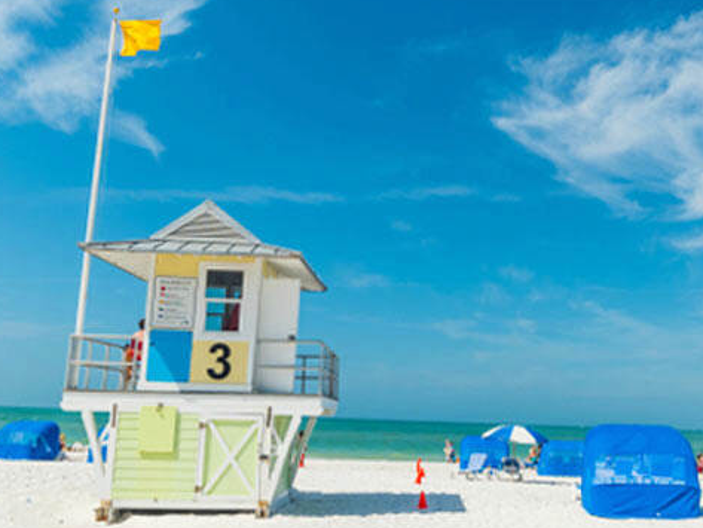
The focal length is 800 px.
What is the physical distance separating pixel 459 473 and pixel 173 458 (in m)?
16.1

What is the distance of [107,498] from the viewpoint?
56.2ft

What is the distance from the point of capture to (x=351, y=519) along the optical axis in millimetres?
17594

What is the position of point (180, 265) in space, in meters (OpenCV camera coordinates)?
(-3.40, 0.11, 17.68)

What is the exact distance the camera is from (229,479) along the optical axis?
17.4m

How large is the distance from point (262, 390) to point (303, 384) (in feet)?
2.87

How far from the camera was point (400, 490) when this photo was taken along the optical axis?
24517 millimetres

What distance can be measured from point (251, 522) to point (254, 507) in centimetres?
53

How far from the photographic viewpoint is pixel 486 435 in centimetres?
3053

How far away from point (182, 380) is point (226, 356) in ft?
3.29

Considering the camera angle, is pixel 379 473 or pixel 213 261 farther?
pixel 379 473

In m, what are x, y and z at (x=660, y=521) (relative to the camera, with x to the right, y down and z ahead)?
(7.71, 6.44, 18.65)

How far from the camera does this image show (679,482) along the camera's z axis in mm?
19245

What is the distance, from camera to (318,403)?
677 inches

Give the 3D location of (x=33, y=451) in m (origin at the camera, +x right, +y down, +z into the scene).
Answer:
(-12.26, 7.64, 34.49)

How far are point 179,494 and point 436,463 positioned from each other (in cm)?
2568

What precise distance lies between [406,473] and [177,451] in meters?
16.2

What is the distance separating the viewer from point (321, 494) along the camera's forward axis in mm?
22506

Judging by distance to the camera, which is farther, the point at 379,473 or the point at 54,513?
the point at 379,473

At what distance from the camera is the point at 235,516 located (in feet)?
56.7
